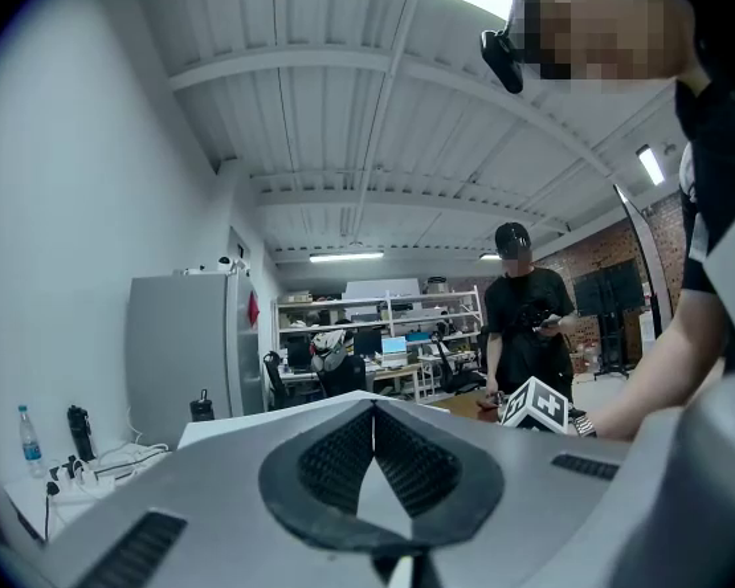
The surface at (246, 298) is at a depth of 0.91 metres.
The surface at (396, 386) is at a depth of 3.12 metres.
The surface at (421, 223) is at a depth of 3.08 metres.
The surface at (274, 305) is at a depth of 3.21 metres.
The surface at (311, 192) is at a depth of 2.18 metres.
